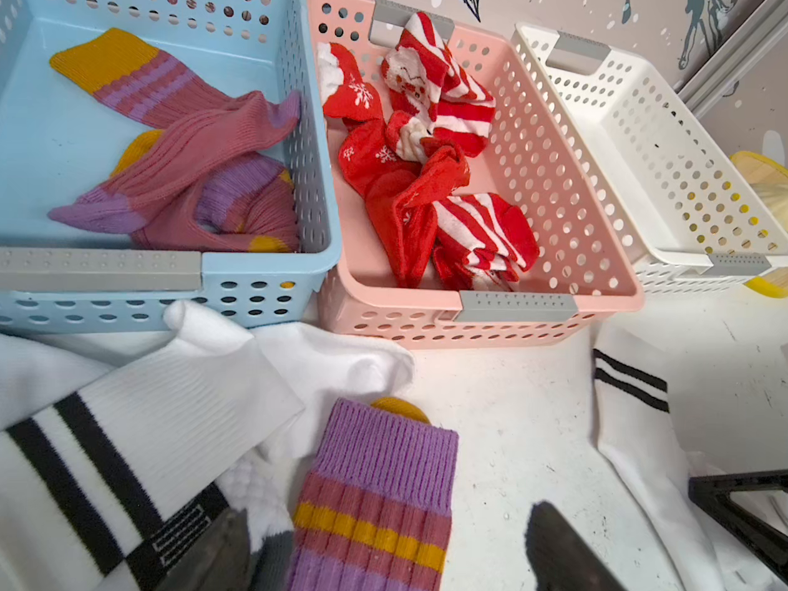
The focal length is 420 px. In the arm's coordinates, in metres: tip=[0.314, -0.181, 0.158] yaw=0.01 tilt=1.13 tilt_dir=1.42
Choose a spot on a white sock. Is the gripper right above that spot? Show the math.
White sock: pixel (68, 488)
Going straight down, the gripper lands at: (294, 567)
Offset right in the image: about -0.100 m
Offset up in the image: about 0.025 m
Image right, in the arm's axes = (cos(yaw), sin(yaw)) = (cos(0.01), sin(0.01)) = (1.000, 0.010)
Image up, in the arm's axes = (-sin(yaw), cos(yaw)) = (-0.010, 1.000)
Move = offset right * image right + offset up * image up = -0.100 * (1.000, 0.010) + 0.025 * (-0.010, 1.000) = (-0.100, 0.024) m
New position = tip + move = (0.314, -0.181) + (-0.100, 0.024) = (0.214, -0.157) m
Length of the move = sqrt((-0.100)^2 + 0.024^2) = 0.103 m
Lined up (within 0.02 m)? 0.103 >= 0.02, so no
